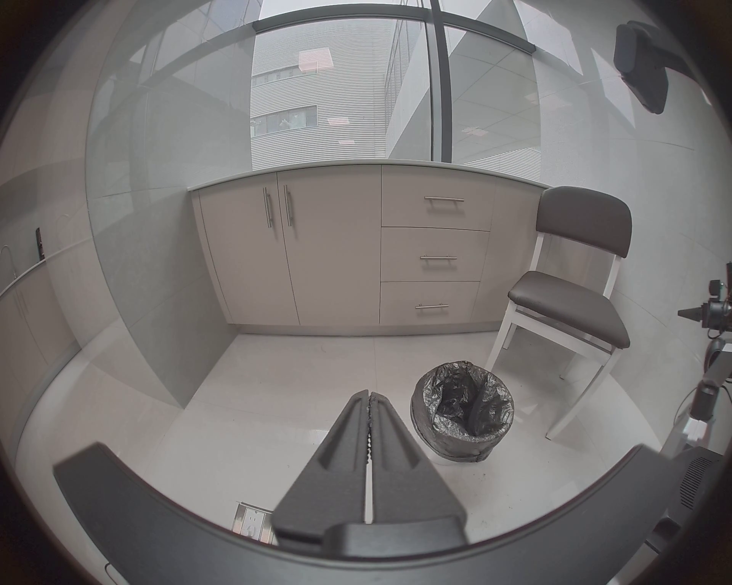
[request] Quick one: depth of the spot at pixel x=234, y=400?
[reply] From where the picture was taken, the spot at pixel x=234, y=400 is about 63 cm away.
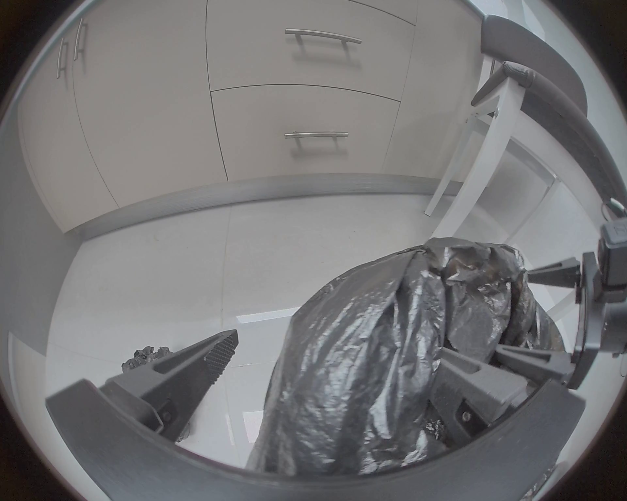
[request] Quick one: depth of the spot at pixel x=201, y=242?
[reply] From where the picture was taken, the spot at pixel x=201, y=242 is about 40 cm away.
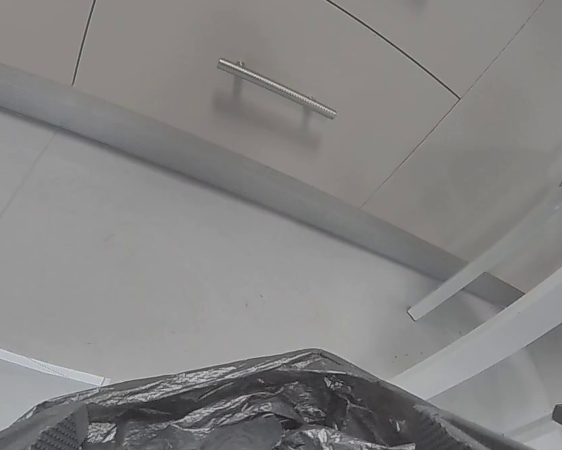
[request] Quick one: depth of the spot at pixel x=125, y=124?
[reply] From where the picture was taken, the spot at pixel x=125, y=124 is about 47 cm away.
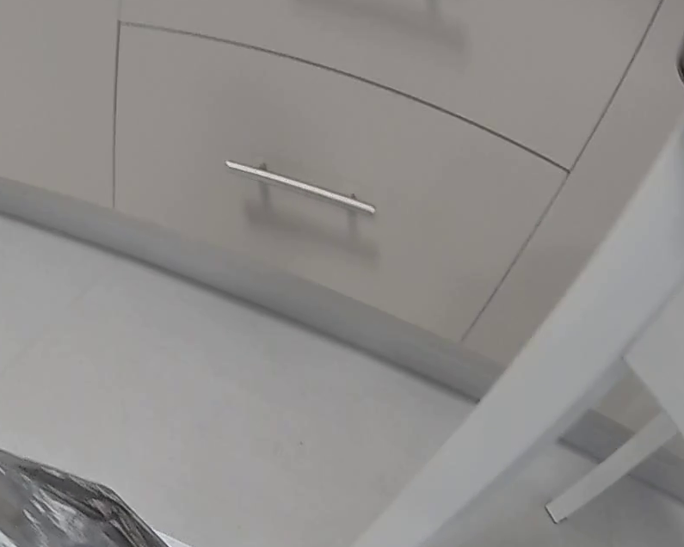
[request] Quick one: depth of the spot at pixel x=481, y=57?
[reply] From where the picture was taken, the spot at pixel x=481, y=57 is about 38 cm away.
